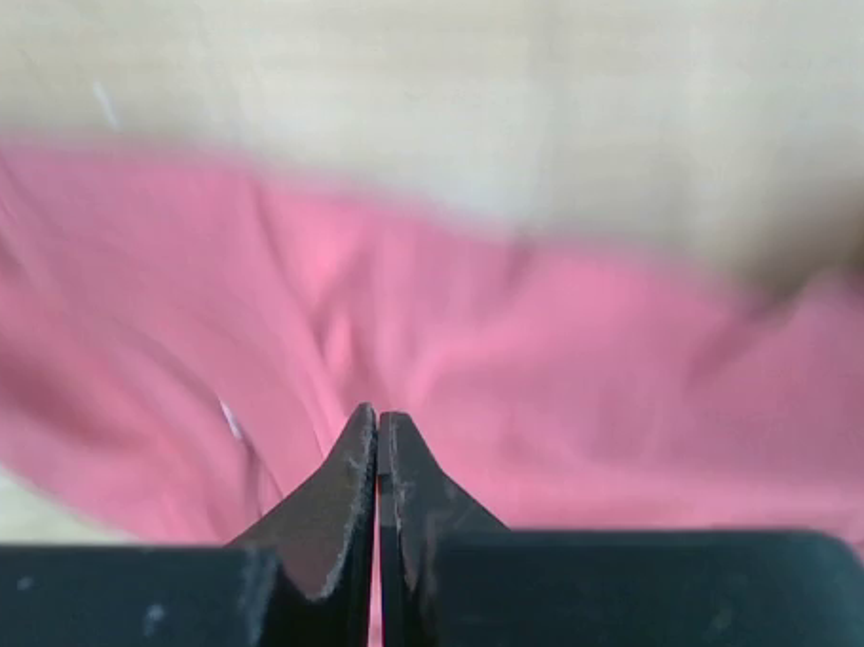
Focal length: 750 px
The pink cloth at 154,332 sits 15.0 cm from the gripper's fingertips.
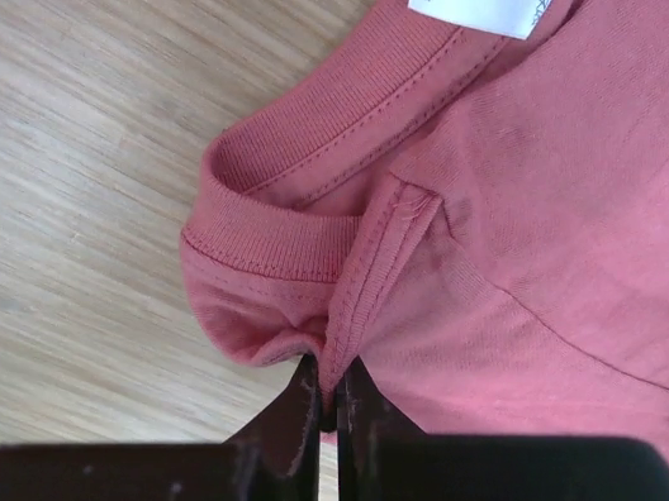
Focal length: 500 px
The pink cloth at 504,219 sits 6.5 cm from the gripper's fingertips.
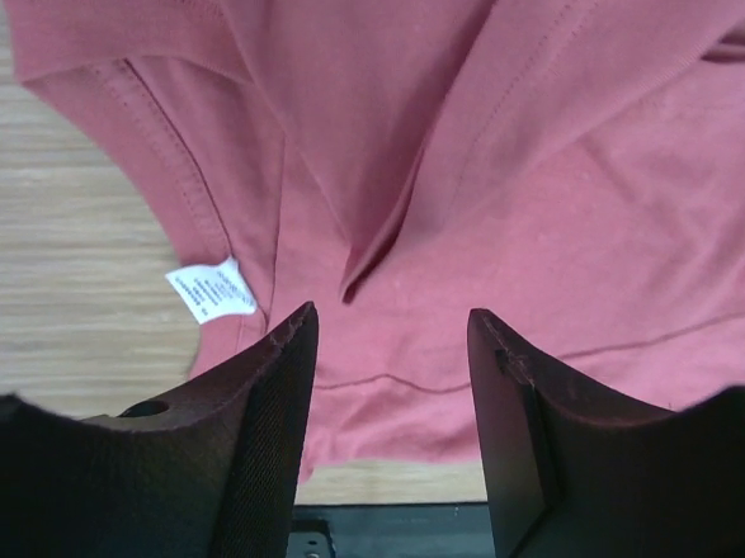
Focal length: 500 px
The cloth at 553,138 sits 7.9 cm from the gripper's fingertips.
